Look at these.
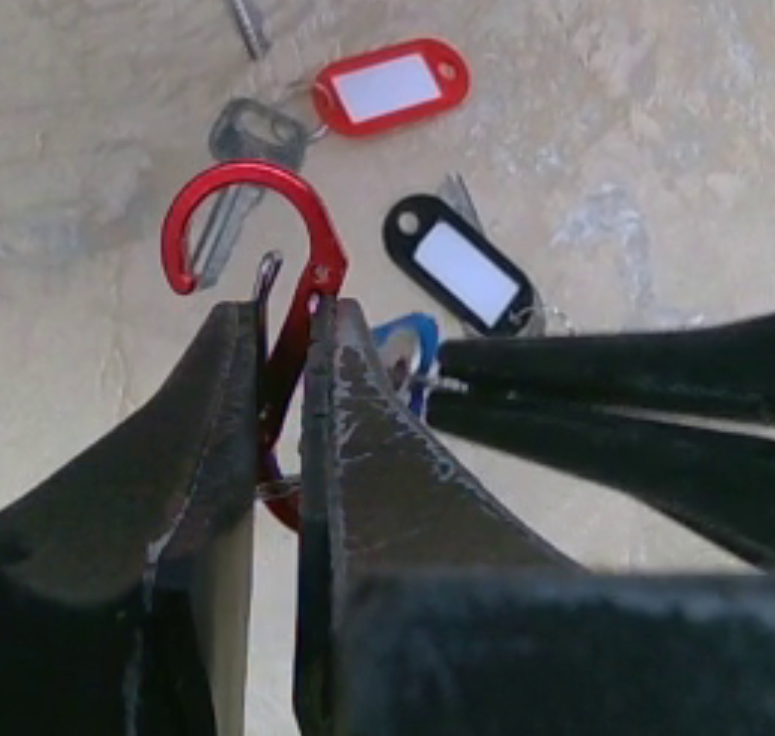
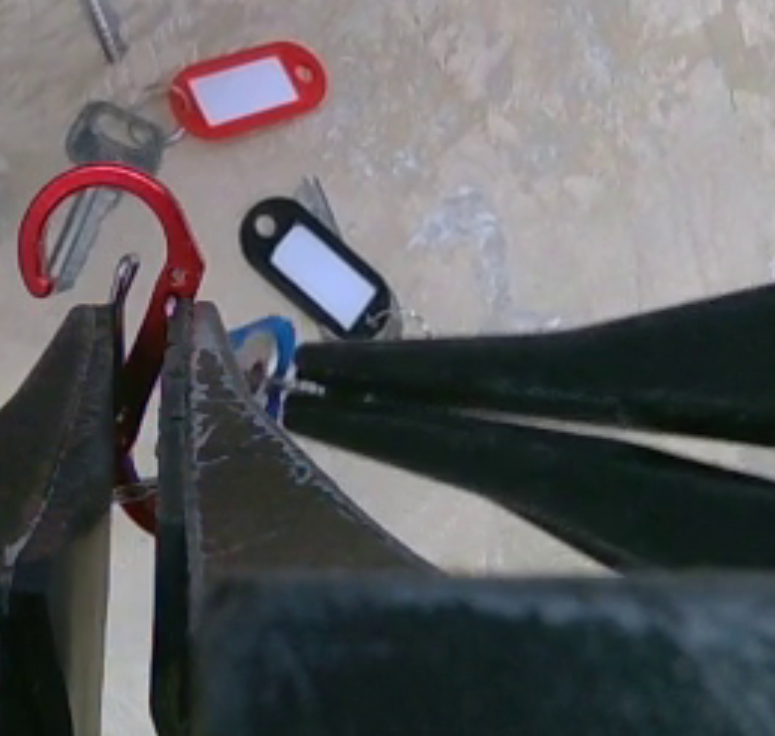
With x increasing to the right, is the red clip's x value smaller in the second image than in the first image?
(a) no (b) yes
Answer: (b)
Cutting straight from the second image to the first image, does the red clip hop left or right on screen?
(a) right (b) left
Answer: (a)
